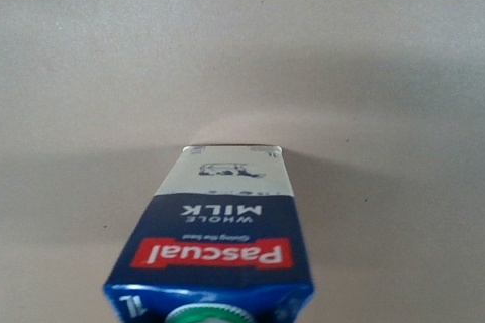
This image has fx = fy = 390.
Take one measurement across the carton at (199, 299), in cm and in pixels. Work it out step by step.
Real size ~ 6.4 cm
Opposite edges: (108, 299), (309, 299)
Apparent size = 309 - 108 = 201 px
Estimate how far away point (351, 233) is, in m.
0.322
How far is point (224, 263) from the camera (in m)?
0.134
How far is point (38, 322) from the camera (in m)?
0.367
